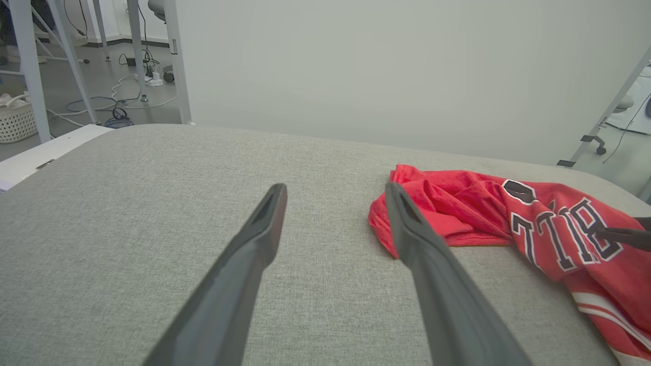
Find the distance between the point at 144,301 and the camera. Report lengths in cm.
18.0 centimetres
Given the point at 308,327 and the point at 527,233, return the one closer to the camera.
the point at 308,327
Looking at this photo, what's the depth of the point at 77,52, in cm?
196.4 centimetres
